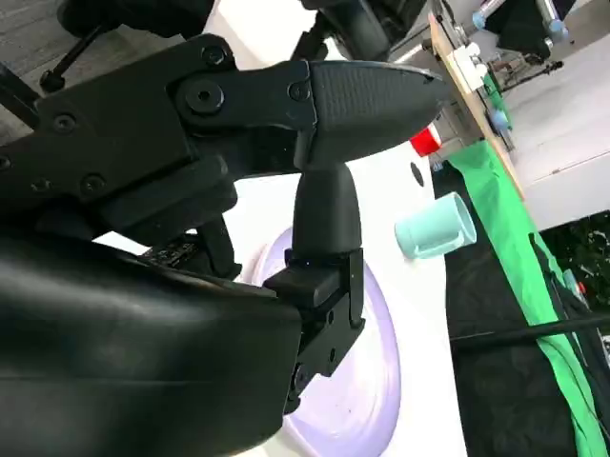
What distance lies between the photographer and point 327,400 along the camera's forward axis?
0.288m

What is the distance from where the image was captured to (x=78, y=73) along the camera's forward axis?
96.0 cm

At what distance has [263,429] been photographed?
7.5 cm

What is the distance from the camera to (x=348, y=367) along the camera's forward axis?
0.320 metres

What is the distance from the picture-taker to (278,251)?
30.6cm

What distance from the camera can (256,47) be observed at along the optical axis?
0.433m

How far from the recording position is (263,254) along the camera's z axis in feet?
0.944
